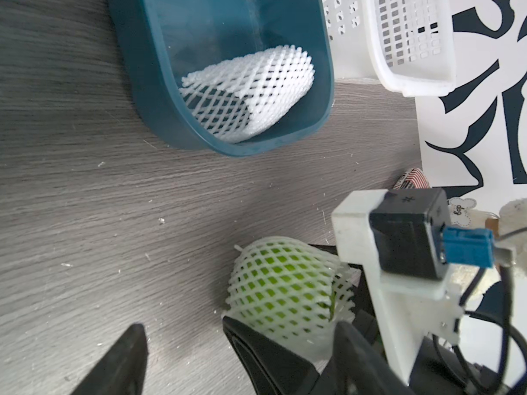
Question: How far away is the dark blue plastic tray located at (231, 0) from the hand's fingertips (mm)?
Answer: 248 mm

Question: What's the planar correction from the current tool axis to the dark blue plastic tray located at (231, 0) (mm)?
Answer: left 2 mm / up 101 mm

